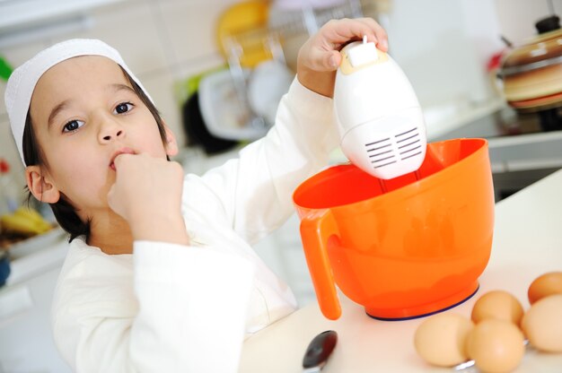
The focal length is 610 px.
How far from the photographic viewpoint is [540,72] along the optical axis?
4.45 ft

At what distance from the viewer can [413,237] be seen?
582mm

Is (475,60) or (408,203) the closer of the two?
(408,203)

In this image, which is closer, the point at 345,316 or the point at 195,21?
the point at 345,316

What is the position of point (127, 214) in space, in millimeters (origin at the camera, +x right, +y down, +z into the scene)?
(-161, 30, 645)

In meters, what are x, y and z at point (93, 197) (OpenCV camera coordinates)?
(-0.24, 0.01, 0.80)

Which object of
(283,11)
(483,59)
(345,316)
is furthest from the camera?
(283,11)

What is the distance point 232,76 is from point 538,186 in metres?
1.50

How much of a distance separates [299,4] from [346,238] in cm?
175

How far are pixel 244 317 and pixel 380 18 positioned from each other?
5.77ft

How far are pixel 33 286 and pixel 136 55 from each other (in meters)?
0.98

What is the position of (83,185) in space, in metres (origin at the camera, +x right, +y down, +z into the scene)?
(-0.25, 0.00, 0.79)

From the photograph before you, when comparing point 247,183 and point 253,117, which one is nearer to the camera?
point 247,183

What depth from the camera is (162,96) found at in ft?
7.38

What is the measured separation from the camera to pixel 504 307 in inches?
20.6

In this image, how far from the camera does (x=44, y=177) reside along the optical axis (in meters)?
0.86

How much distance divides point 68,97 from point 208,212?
30cm

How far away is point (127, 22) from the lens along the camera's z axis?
7.27 feet

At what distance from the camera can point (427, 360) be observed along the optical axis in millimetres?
514

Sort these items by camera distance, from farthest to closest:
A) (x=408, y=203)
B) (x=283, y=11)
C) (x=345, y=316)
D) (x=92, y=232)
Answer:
(x=283, y=11) → (x=92, y=232) → (x=345, y=316) → (x=408, y=203)

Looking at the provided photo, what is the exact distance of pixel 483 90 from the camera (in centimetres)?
191

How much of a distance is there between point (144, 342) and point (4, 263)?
112 centimetres

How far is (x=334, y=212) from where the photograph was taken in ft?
1.93
